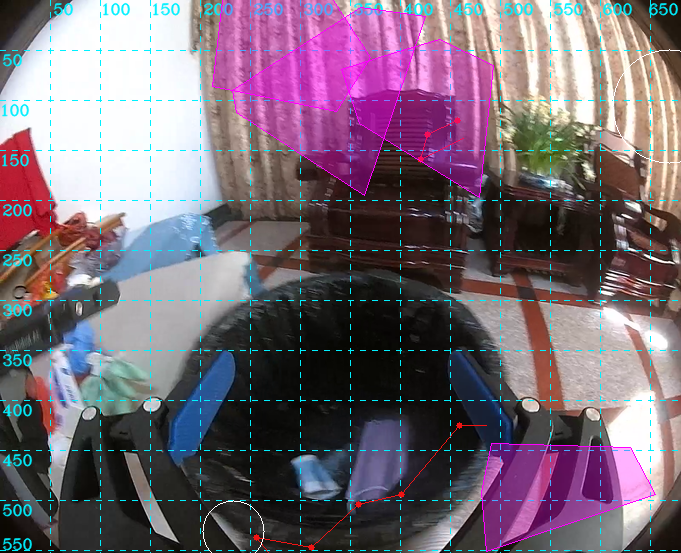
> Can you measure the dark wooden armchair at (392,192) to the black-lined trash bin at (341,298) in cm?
That's roughly 120.9 cm.
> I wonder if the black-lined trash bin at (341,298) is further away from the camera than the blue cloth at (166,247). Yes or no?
No
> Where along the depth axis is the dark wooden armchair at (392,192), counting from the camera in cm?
Roughly 141.3 cm.
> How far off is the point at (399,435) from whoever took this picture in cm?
Roughly 34.5 cm.
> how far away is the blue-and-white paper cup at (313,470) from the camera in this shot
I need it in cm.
About 32.3 cm.
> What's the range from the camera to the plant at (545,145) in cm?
Roughly 83.0 cm from the viewpoint.
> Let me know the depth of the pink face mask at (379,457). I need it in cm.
It's 32.4 cm away.
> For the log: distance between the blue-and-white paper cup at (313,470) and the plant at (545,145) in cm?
I get 146.2 cm.
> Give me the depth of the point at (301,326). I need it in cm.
36.5 cm from the camera.
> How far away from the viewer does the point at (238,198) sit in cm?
I'd estimate 233.1 cm.
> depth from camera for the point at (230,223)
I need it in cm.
Looks like 234.0 cm.
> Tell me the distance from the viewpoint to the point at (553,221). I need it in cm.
About 138.4 cm.
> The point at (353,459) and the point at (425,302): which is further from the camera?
The point at (353,459) is further.
